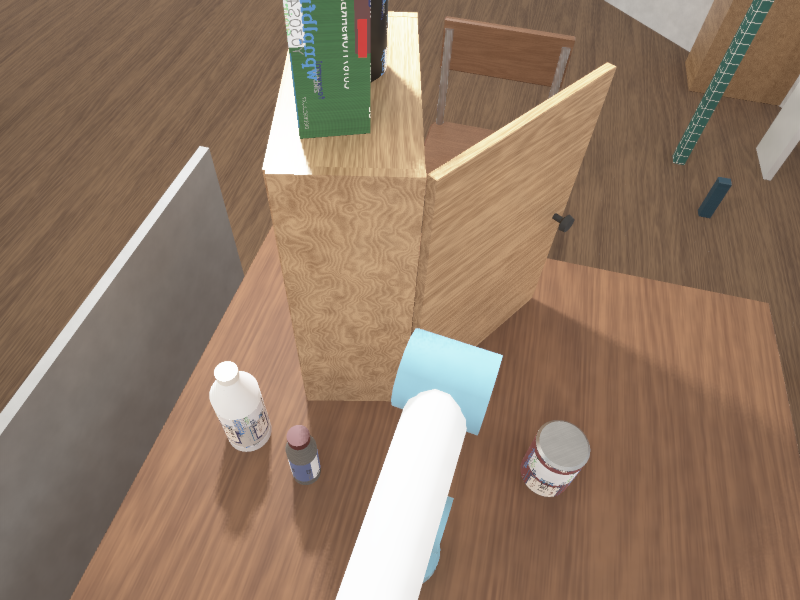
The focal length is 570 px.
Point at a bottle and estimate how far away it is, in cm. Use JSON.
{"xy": [240, 407], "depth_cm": 75.8}
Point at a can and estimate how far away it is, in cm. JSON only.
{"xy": [554, 458], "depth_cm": 75.7}
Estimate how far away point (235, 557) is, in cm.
76.8
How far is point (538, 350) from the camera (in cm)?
99.2
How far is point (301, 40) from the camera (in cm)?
50.1
